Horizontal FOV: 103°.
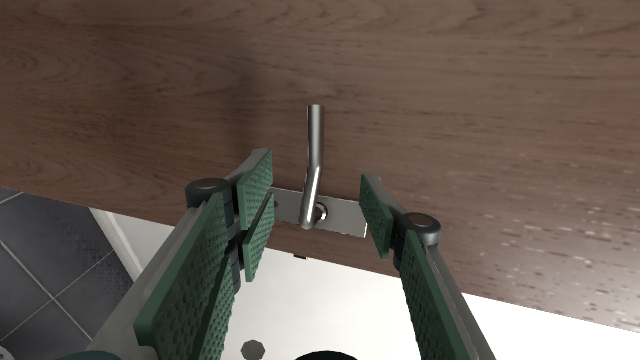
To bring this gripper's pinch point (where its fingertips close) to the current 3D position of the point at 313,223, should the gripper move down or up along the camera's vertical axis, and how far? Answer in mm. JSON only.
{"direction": "down", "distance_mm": 29}

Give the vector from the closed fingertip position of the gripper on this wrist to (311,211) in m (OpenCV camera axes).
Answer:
(-0.006, 0.016, 0.071)

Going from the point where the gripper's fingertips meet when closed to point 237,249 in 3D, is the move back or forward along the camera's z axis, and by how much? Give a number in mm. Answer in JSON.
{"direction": "back", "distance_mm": 40}

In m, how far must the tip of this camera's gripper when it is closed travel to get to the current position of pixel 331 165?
0.130

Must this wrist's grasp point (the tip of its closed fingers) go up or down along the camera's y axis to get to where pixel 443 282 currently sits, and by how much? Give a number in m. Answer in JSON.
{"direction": "down", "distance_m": 0.021}

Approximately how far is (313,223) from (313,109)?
11.1cm

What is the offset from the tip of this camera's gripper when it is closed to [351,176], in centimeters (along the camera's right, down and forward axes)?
(3.9, -1.8, 12.1)

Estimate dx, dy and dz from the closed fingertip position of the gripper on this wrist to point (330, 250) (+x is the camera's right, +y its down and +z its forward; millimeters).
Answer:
(15, 72, 138)

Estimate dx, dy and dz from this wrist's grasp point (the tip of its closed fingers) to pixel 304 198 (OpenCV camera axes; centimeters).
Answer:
(-1.2, 0.3, 6.9)

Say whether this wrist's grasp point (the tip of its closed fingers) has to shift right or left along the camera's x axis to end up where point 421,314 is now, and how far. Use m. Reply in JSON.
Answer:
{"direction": "right", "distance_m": 0.038}

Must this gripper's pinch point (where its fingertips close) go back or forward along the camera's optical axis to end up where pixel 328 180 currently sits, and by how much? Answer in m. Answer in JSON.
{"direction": "forward", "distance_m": 0.128}

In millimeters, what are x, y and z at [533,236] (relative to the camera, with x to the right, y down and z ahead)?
(217, 57, 260)

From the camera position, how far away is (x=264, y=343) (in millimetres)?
1263

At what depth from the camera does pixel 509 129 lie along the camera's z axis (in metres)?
0.254

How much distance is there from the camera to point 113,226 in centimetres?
103.3

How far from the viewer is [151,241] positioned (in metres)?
1.042

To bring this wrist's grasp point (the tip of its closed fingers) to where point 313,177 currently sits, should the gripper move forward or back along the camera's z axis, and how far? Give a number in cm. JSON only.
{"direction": "forward", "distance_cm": 6.4}

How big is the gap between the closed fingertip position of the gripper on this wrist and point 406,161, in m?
0.147
